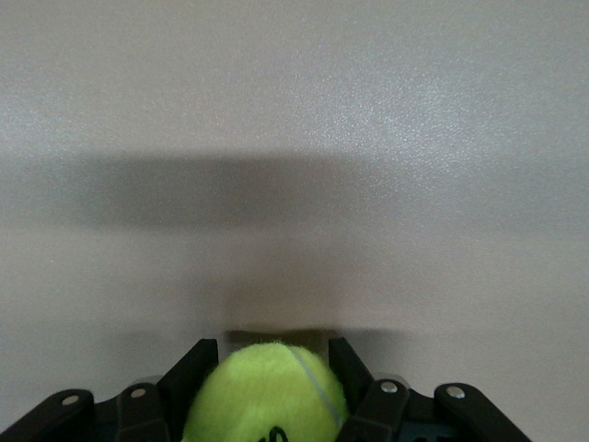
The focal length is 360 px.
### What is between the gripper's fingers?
A tennis ball

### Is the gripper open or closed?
The gripper is partly open, with its fingers on either side of a ball.

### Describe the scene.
A black two-fingered gripper reaches in from the bottom edge, with a yellow-green tennis ball between its fingers. Behind it is a plain, slightly glossy grey surface with soft shadows and reflections. Nothing else is in view.

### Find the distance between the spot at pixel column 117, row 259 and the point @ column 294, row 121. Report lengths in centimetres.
9.1

